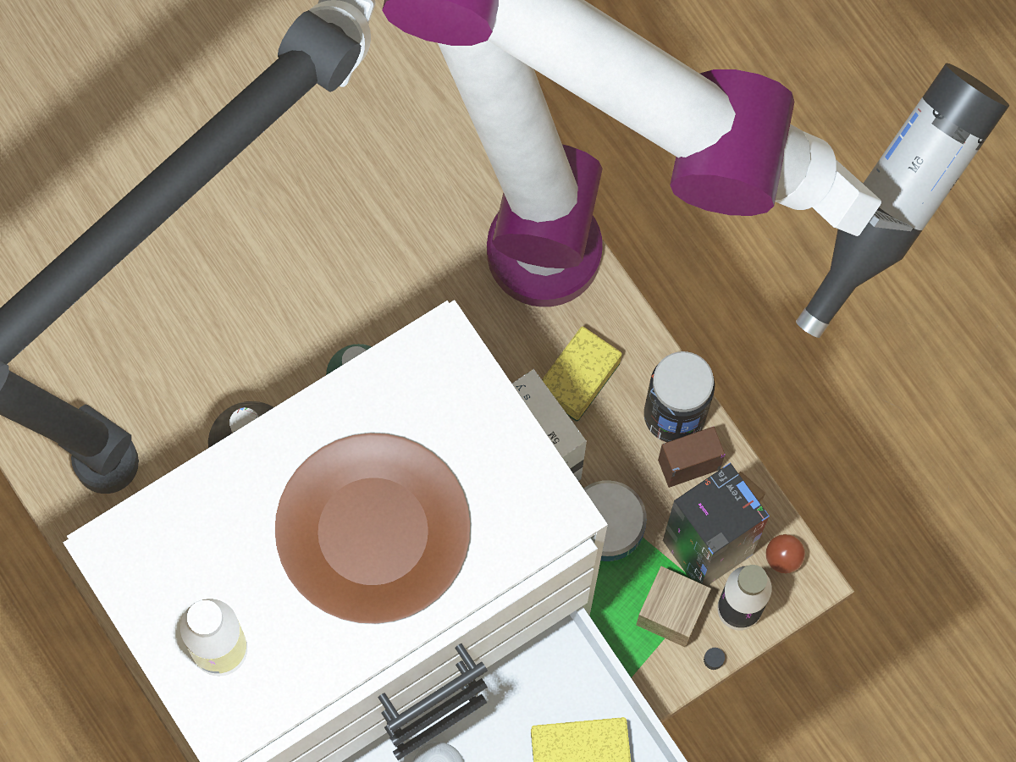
What's the 3D distance the cap near <714, 658> to the plate near <372, 528>?
They're about 57 centimeters apart.
Which one's nearer, the point at <626, 493> or the plate near <372, 528>?
The plate near <372, 528> is nearer.
Give the 3D distance separating the bottle near <909, 184> and the point at <672, 720>.
The distance is about 136 centimeters.
Tell me how far into the scene the bottle near <909, 184> sits, measured from the camera.
Estimated at 274 centimeters.
What is the distance between the point at <483, 715> and the point at <365, 295>, measured point to point?
Somewhere around 52 centimeters.
